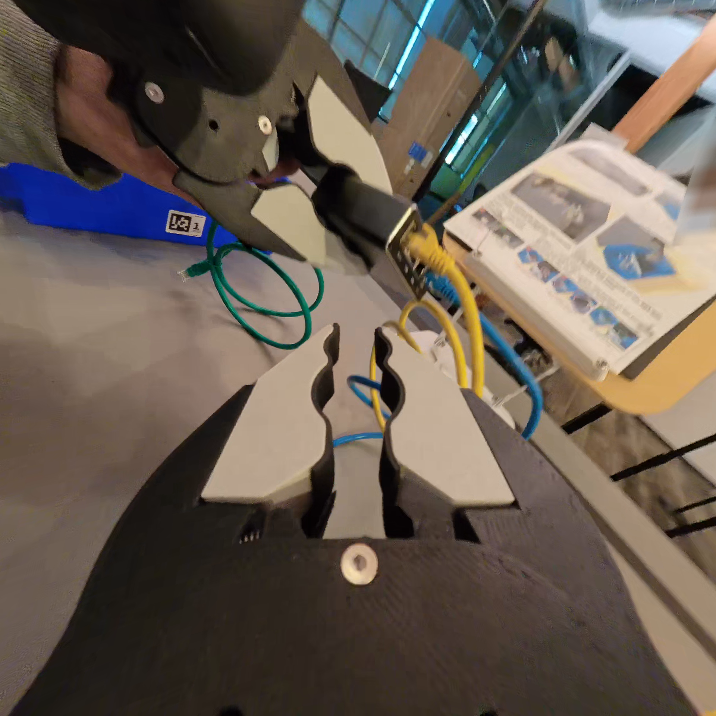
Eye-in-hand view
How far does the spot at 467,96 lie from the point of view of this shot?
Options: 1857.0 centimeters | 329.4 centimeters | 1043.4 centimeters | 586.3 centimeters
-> 329.4 centimeters
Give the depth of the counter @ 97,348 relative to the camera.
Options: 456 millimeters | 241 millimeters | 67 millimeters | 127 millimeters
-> 241 millimeters
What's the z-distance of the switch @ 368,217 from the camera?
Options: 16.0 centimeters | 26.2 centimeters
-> 16.0 centimeters
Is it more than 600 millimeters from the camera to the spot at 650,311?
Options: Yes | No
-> No
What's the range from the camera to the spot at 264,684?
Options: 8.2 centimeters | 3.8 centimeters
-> 3.8 centimeters
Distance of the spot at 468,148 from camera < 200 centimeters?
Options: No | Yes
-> No
